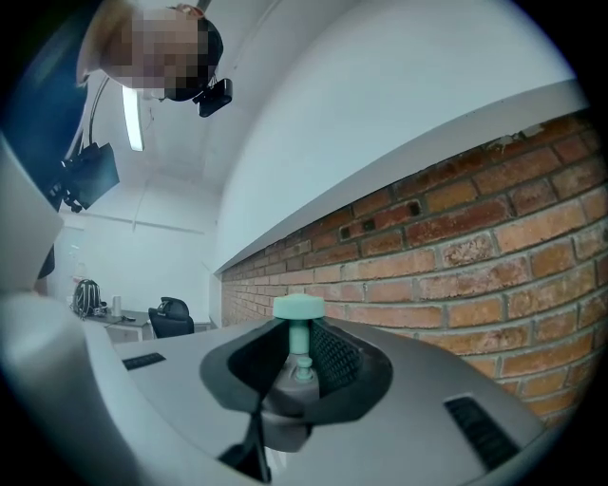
- estimated depth of the point at [248, 141]: 1.3 metres.
- distance to the point at [204, 230] minus distance to the point at [235, 134]: 0.7 metres.
- nearest to cam (the point at [277, 156]|the point at [197, 136]): The point at [277, 156].
